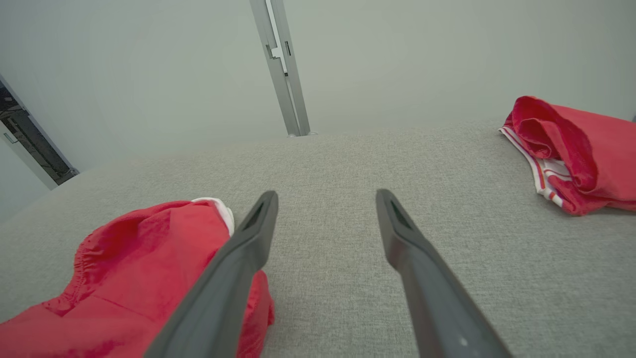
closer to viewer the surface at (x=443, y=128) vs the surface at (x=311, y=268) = The surface at (x=311, y=268).
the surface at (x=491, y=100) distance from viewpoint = 65.3 centimetres.
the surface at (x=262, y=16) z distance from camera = 62.2 centimetres.
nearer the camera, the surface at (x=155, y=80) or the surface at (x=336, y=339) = The surface at (x=336, y=339).
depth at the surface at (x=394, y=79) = 66.0 centimetres.
